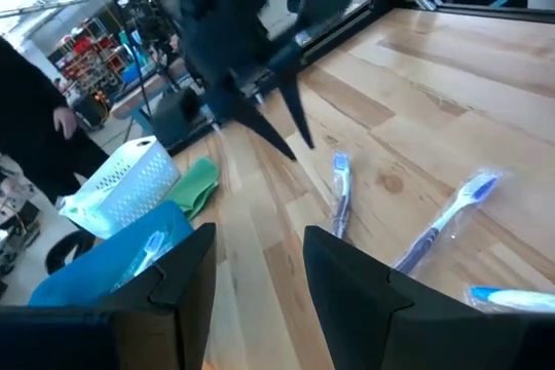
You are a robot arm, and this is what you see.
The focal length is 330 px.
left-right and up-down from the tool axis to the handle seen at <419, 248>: Right 0.14 meters, down 0.08 meters.
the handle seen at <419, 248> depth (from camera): 0.26 meters.
